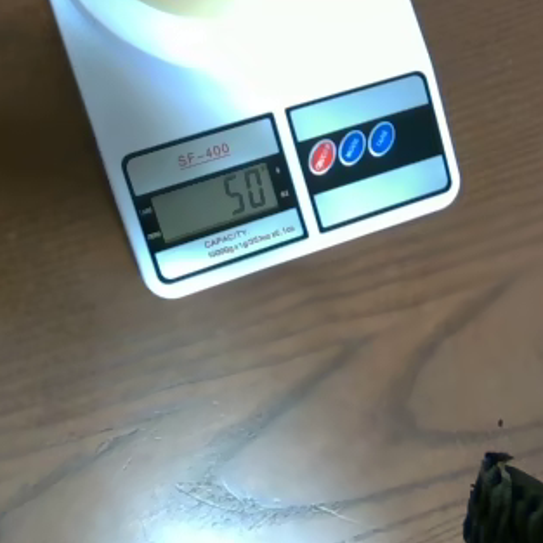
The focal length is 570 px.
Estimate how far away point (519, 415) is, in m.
0.28
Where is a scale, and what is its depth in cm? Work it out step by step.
Pixel: (259, 87)
Edges: (99, 145), (422, 40)
Span in the image = sqrt((422 - 99)^2 + (145 - 40)^2) = 340 px
True span ≈ 15.1 cm
Depth = focal length * true span / span in the image = 570 * 15.1 / 340 = 25.3 cm
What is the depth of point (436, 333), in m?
0.27
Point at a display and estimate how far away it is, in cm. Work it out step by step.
Pixel: (231, 198)
Edges: (159, 220), (273, 185)
Span in the image = sqrt((273 - 159)^2 + (220 - 185)^2) = 119 px
True span ≈ 5.1 cm
Depth = focal length * true span / span in the image = 570 * 5.1 / 119 = 24.4 cm
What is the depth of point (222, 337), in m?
0.26
